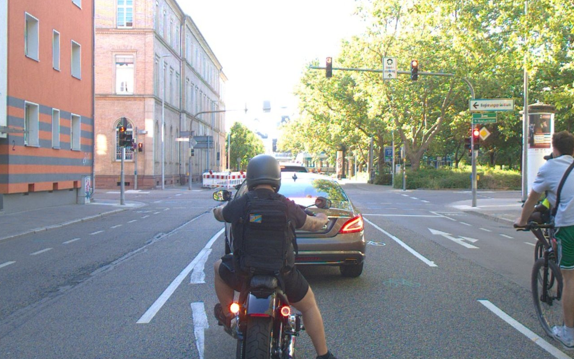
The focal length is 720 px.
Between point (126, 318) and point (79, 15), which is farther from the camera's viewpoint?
point (79, 15)

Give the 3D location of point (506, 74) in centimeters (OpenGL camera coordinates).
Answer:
(1559, 710, -5074)

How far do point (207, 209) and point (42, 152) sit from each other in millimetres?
6219

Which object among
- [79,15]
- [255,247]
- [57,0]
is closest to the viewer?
[255,247]

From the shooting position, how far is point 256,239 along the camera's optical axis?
192 inches

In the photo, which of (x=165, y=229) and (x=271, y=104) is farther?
(x=271, y=104)

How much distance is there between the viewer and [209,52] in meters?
77.7

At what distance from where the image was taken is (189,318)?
740cm

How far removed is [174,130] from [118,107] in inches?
370

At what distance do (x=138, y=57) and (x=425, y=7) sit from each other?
2857 cm

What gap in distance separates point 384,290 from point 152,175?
133 ft

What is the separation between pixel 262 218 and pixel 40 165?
21.6m

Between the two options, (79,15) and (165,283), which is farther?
(79,15)

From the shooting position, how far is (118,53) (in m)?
48.2

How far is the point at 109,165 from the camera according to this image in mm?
48348

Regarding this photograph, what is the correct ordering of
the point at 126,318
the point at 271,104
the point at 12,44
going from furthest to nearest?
1. the point at 271,104
2. the point at 12,44
3. the point at 126,318

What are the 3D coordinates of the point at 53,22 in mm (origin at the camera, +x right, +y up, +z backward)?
(-8402, 5366, -25999)

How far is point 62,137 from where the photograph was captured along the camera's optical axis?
27.2m

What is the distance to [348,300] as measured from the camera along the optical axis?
28.0 ft

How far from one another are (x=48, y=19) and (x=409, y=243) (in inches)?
649

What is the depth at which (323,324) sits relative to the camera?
5.40 metres

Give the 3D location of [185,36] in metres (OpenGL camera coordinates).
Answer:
(-8.58, 11.45, -60.63)

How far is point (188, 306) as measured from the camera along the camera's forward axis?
8207 millimetres
